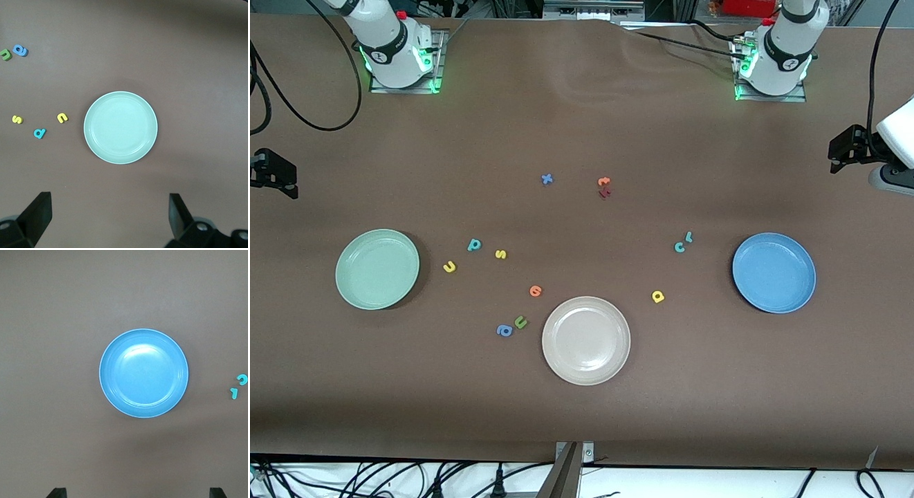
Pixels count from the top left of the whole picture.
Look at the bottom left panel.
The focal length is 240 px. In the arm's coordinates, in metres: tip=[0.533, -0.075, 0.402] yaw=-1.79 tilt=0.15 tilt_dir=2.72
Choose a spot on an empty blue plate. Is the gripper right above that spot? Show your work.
Empty blue plate: at (143, 372)
Where the gripper would land: (155, 388)
Offset right in the image ~ -0.025 m
Offset up in the image ~ 0.035 m
Image right, in the arm's axes = (cos(yaw), sin(yaw)) = (cos(-1.79), sin(-1.79)) = (-0.217, -0.976)
Image up, in the arm's axes = (-sin(yaw), cos(yaw)) = (0.976, -0.217)
Move = offset right * image right + offset up * image up = -0.025 * (-0.217, -0.976) + 0.035 * (0.976, -0.217) = (0.040, 0.017) m
Target = tip + move = (0.533, -0.075) + (0.040, 0.017) = (0.573, -0.058) m
Length of the move = sqrt(0.040**2 + 0.017**2) = 0.043 m
Lined up (within 0.02 m)? 0.043 >= 0.02, so no
